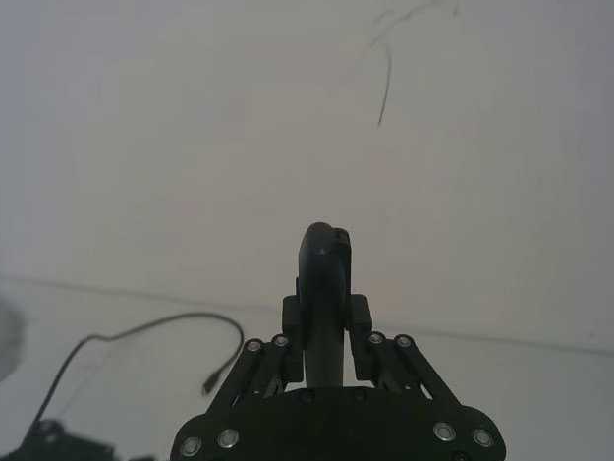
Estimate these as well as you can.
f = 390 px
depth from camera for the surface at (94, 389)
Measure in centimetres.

47.5

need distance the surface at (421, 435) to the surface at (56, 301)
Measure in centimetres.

74.0

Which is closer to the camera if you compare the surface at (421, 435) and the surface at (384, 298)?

surface at (421, 435)

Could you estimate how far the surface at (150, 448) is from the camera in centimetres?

39.6

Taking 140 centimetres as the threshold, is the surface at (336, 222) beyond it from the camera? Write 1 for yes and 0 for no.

0

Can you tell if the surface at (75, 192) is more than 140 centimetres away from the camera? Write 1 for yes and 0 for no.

0

